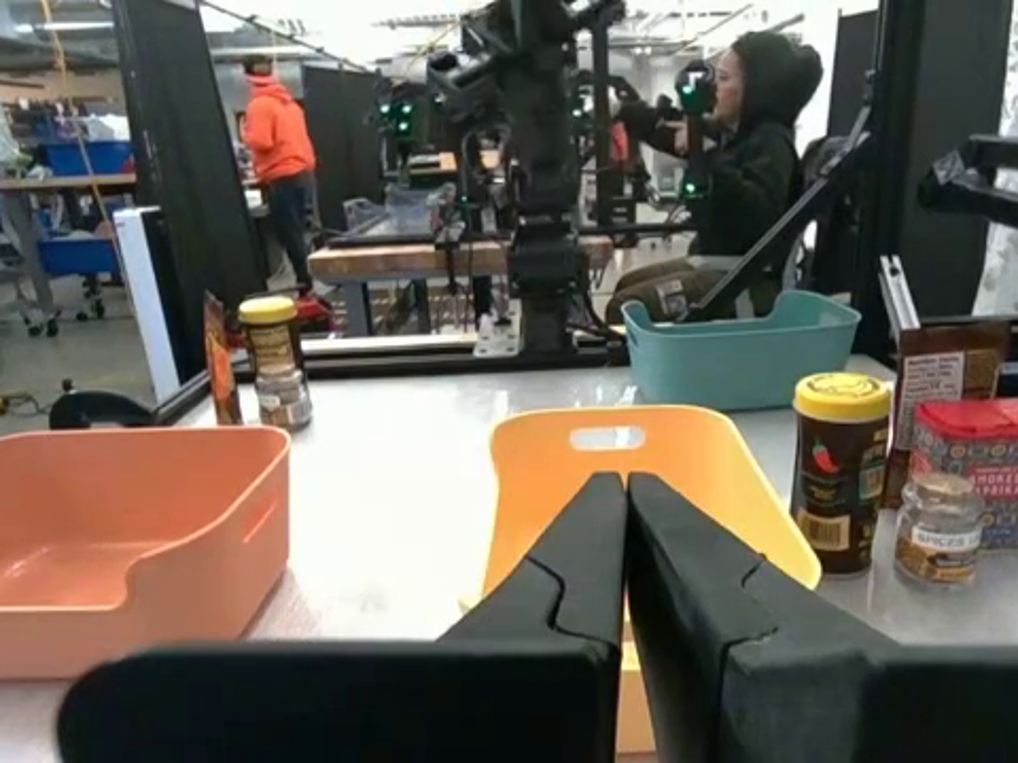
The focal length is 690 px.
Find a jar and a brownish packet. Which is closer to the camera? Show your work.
Jar: at (940, 501), depth ~ 36.0 cm
Brownish packet: at (951, 361), depth ~ 42.0 cm
Depths: 36.0 < 42.0
Answer: jar
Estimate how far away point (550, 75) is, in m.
0.595
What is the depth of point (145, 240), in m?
2.545
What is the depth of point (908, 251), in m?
0.754
